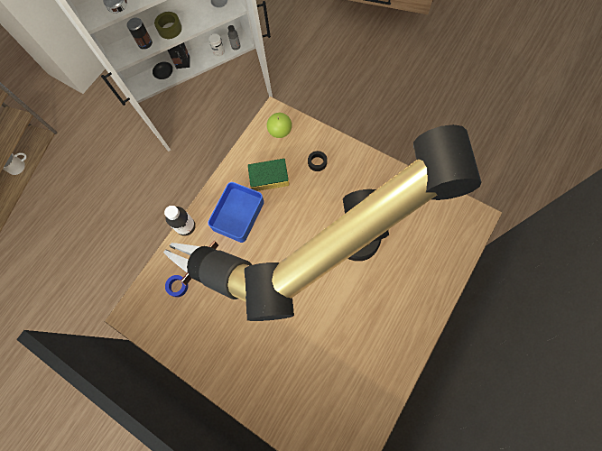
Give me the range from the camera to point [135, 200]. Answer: 71.6 inches
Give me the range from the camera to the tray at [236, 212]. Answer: 39.8 inches
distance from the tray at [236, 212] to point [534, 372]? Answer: 27.0 inches
